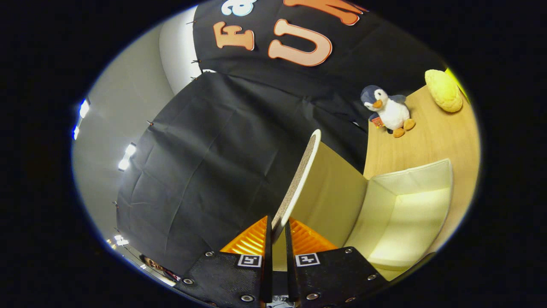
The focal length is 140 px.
Can you tell if pixel (246,189) is closer to the camera than pixel (260,116)? Yes
Could you work out the distance between pixel (356,128) and pixel (260,116) (cm)? 66.9
What is the depth value of pixel (196,98) (cm)? 83.0
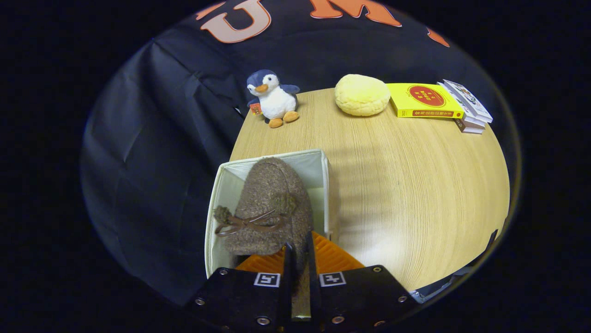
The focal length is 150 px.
Can you tell if pixel (298,230) is closer to the camera than pixel (333,139)? Yes
Could you work out the distance between pixel (298,230) and pixel (333,139) (cm)? 34.6
What is the depth value of pixel (238,192) (cm)? 27.4
